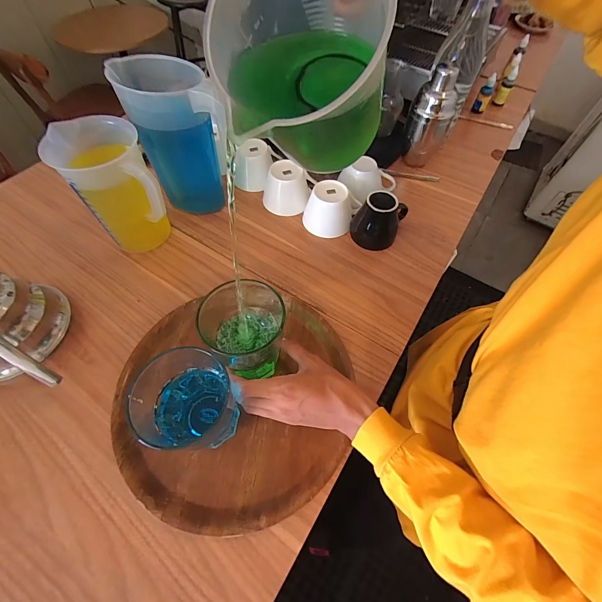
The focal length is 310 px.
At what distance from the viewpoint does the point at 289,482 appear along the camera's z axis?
0.346m

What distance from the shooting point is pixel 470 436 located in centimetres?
28.0

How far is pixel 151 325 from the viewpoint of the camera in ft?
1.477

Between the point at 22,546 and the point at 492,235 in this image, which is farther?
the point at 492,235

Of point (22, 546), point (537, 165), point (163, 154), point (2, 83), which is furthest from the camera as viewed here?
point (537, 165)

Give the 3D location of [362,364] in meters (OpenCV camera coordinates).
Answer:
(0.086, 0.088, 0.430)

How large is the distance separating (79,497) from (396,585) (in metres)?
1.192

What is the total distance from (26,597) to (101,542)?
0.071 m

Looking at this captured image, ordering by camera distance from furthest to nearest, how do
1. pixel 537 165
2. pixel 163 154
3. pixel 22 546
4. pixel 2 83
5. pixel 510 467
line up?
1. pixel 537 165
2. pixel 2 83
3. pixel 163 154
4. pixel 22 546
5. pixel 510 467

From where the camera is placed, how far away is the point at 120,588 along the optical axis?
304 mm

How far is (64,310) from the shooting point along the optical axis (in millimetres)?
459

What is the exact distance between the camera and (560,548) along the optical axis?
0.210 metres

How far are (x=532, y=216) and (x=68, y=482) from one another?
91.57 inches

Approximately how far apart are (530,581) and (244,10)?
0.455 meters

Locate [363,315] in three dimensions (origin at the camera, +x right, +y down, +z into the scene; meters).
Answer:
(0.095, 0.022, 0.469)

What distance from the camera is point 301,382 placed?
1.084 ft

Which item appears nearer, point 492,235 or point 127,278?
point 127,278

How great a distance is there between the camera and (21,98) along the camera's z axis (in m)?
1.620

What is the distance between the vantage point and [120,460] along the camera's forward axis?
0.343 meters

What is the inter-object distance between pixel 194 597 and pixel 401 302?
428 mm

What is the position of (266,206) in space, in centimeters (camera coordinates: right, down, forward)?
(-6.5, -17.7, 57.9)

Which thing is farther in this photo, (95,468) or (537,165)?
(537,165)

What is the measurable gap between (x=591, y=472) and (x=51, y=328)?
0.592 meters
